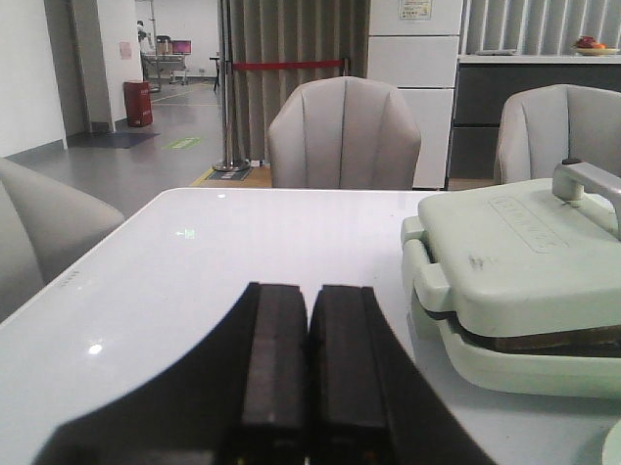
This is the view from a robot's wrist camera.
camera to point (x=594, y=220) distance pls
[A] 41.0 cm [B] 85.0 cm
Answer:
A
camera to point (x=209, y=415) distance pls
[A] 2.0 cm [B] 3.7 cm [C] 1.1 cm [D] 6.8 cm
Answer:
D
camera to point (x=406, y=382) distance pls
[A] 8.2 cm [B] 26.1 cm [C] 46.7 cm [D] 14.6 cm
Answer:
A
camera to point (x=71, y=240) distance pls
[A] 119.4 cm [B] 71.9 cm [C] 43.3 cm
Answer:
B
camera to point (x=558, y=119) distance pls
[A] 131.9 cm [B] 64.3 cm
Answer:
A
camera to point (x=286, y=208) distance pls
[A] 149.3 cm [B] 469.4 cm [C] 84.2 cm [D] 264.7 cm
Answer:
C
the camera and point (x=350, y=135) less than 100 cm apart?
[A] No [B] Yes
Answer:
A
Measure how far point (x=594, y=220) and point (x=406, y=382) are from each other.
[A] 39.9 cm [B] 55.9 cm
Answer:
A
